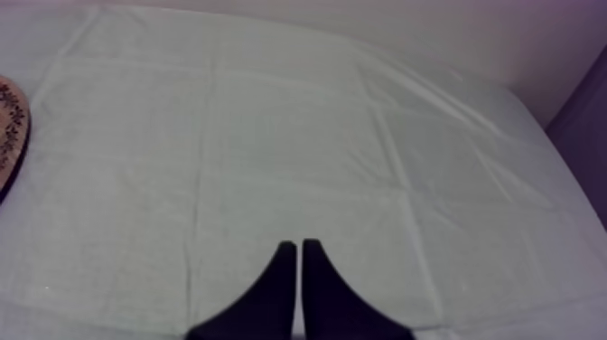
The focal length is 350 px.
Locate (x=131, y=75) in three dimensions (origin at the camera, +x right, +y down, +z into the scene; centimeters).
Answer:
(-23.7, -12.5, 40.1)

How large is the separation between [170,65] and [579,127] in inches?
37.60

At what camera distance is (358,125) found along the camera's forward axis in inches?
17.57

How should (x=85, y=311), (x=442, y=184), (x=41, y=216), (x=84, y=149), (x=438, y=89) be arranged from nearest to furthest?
(x=85, y=311)
(x=41, y=216)
(x=84, y=149)
(x=442, y=184)
(x=438, y=89)

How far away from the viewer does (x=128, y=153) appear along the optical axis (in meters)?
0.319

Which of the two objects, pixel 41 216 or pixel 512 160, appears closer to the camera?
pixel 41 216

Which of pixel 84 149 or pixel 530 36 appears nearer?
pixel 84 149

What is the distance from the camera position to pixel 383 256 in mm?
317

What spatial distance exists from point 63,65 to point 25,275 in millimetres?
311

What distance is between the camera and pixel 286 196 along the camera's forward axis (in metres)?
0.337

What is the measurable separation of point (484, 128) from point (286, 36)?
37.1cm

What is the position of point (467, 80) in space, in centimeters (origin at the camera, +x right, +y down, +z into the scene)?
(32.0, -19.0, 66.4)

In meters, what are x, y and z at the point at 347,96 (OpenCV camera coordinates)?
(0.047, -0.106, 0.487)

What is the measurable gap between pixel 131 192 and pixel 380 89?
38.6cm

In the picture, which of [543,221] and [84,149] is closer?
[84,149]

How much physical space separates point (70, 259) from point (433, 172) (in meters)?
0.405

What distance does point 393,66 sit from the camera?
59.1 cm

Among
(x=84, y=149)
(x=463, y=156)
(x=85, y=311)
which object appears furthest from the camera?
(x=463, y=156)

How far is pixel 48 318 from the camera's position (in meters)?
0.191

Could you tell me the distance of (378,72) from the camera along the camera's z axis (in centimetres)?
56.2

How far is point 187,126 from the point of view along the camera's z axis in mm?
365

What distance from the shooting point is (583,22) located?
592 mm

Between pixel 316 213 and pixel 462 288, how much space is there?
164mm
